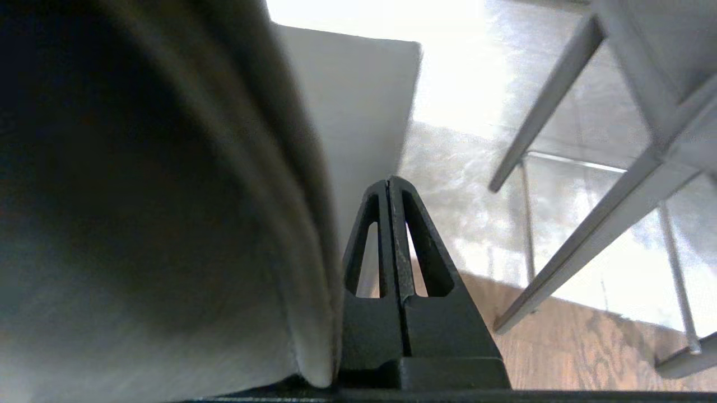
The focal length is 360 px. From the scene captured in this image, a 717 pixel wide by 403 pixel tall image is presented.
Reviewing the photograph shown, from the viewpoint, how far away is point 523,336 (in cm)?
81.5

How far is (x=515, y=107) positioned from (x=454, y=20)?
2.114 feet

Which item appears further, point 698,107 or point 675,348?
point 675,348

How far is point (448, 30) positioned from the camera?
1635 millimetres

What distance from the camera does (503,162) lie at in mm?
974

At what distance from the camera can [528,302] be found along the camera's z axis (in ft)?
2.389

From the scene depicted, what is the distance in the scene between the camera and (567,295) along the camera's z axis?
879mm

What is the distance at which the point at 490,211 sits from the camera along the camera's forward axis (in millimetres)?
1020

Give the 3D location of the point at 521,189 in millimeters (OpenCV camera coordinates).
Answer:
(484, -38, 1079)

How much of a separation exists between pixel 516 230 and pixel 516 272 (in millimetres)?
133

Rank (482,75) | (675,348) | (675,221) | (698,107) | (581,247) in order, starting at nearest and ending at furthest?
(698,107) → (581,247) → (675,348) → (675,221) → (482,75)

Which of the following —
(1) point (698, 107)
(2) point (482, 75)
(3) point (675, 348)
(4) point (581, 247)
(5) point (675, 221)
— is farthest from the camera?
(2) point (482, 75)

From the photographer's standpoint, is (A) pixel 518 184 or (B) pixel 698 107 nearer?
(B) pixel 698 107

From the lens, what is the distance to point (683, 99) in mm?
401

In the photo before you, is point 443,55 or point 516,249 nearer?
point 516,249

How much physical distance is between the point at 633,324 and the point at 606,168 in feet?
1.746

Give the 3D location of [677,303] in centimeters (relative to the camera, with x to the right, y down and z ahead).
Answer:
(78.3, 25.1, 88.5)

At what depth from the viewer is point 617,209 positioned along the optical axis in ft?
1.602

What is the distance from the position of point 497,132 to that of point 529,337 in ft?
2.258

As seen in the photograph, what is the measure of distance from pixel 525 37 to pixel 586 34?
1.157 m

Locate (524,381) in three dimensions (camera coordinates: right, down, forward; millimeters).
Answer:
(348, 379, 759)

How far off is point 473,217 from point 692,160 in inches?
24.04

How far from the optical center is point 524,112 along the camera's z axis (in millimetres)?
1306
